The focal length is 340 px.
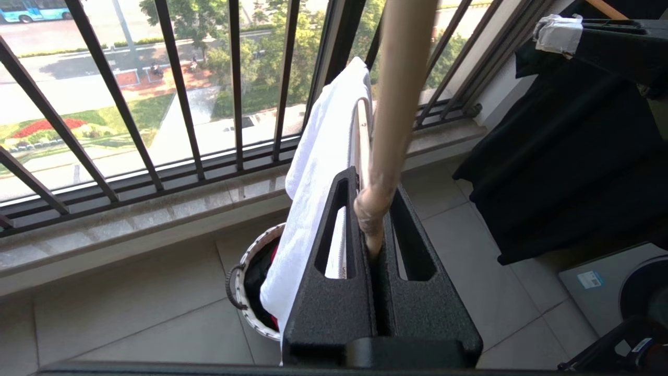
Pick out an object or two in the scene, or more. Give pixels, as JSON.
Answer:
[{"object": "laundry basket", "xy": [245, 261]}]

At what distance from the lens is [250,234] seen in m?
1.182
